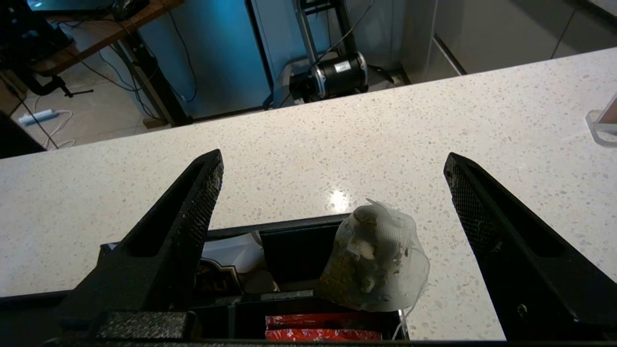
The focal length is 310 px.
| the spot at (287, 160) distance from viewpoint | 33.9cm |
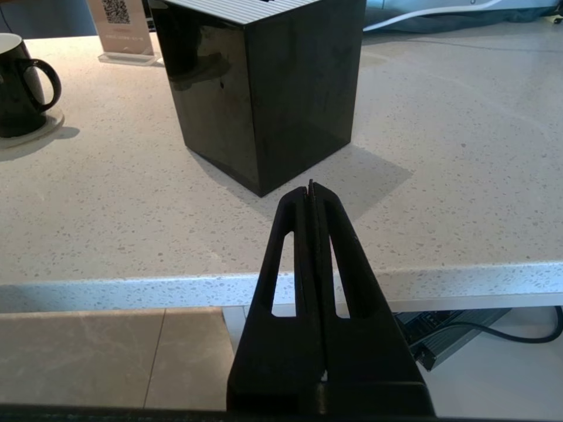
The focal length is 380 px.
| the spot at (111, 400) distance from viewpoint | 105.4cm |
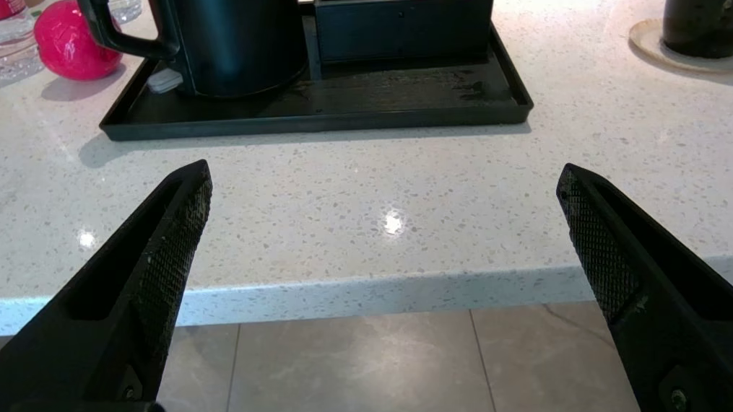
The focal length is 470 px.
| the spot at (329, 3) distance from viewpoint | 40.9cm |
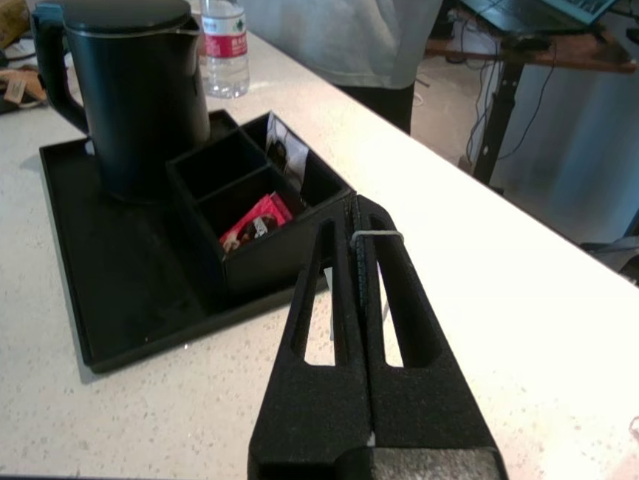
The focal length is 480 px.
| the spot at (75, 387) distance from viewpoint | 36.1cm |
